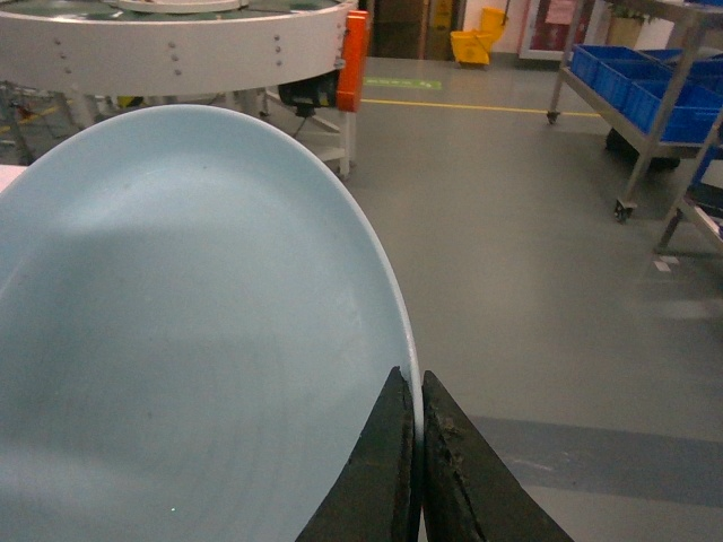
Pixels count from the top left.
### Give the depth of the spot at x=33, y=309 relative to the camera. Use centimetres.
14.6 cm

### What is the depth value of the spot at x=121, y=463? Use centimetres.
13.0 cm

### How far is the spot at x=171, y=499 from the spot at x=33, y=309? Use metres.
0.078 m

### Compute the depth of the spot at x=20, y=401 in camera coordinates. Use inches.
5.5 in

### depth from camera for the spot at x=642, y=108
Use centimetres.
206.1 cm

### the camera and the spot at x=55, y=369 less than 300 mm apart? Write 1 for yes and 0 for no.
1

